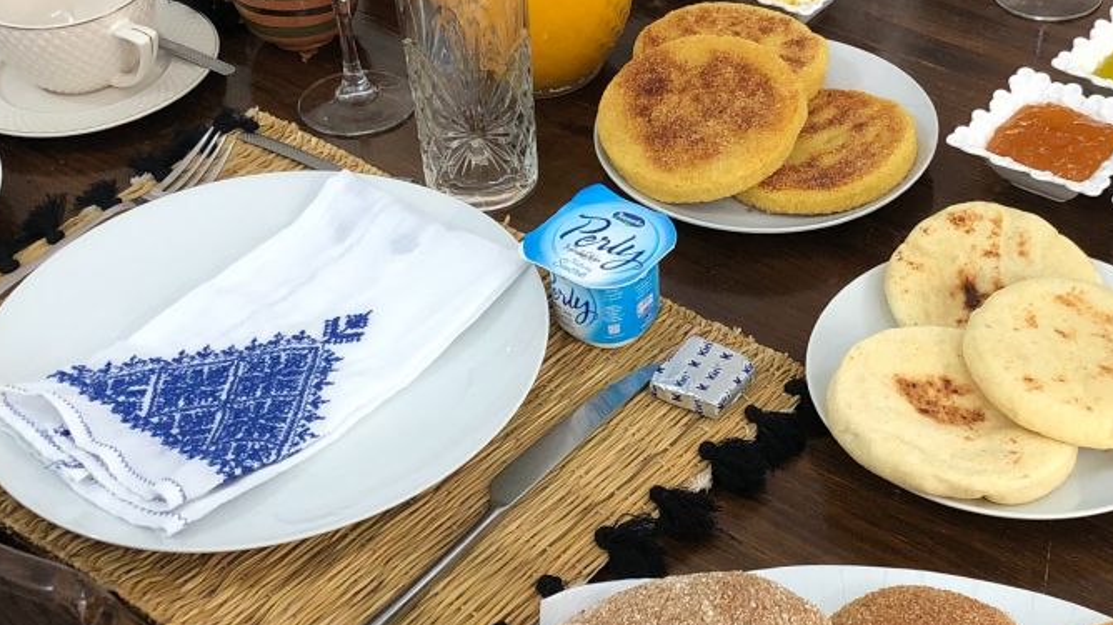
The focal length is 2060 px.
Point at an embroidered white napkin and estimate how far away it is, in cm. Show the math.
Position in the image: (262, 359)
Endpoints: (54, 472), (509, 242)
Apparent size = √((509 − 54)² + (472 − 242)²) = 510 px
Physical size ≈ 24.6 cm
Depth = focal length × physical size ÷ apparent size = 2060 × 24.6 ÷ 510 = 99.4 cm
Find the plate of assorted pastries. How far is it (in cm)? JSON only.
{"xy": [1017, 370], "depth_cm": 93.5}
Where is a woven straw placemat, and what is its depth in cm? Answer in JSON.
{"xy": [357, 557], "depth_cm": 93.2}
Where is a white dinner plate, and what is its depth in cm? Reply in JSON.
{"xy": [177, 267], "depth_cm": 106.9}
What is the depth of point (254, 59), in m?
1.29
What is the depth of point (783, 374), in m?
1.01
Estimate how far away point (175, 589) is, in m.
0.92
